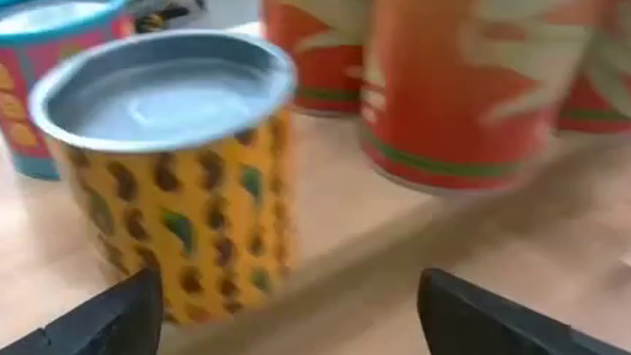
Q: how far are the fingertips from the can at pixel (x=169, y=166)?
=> 0.041 meters from the fingertips.
